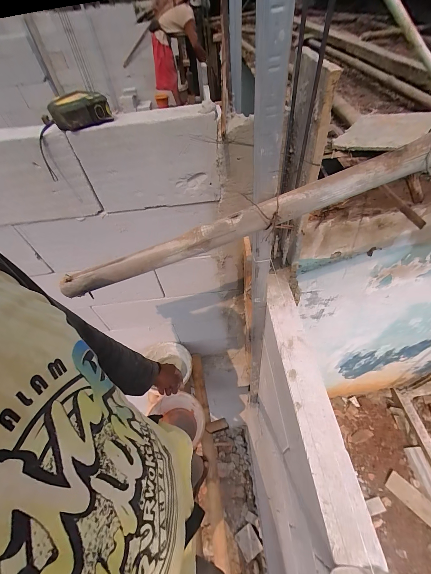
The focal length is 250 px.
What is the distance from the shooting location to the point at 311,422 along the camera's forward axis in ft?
1.62

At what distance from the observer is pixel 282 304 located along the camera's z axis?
2.230 ft

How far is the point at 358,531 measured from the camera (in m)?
0.39

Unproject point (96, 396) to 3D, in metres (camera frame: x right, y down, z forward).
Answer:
(-0.108, 0.100, 0.225)

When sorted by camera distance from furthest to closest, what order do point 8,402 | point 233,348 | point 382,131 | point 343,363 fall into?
point 343,363, point 233,348, point 382,131, point 8,402

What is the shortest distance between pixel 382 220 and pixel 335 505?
88.0 cm

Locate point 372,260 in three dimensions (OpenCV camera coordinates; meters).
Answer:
(0.683, -0.116, 1.080)

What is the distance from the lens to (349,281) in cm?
118.8

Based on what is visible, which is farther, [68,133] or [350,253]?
[350,253]

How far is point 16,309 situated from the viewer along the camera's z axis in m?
0.19

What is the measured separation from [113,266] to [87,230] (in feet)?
1.09

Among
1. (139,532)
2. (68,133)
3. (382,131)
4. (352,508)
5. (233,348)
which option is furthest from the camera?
(233,348)

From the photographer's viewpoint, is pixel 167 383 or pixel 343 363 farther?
pixel 343 363

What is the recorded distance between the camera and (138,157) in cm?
56.7

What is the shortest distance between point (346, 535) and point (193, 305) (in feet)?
2.63

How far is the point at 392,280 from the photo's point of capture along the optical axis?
1.23m

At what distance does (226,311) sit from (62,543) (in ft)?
3.16

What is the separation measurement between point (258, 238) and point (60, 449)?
431 mm

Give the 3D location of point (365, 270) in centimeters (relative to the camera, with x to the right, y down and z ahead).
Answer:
(68.2, -7.7, 112.8)

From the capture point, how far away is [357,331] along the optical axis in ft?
5.56

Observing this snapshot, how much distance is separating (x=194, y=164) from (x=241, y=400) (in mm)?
1984

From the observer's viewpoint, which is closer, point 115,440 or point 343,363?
point 115,440

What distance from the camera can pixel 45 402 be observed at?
6.95 inches
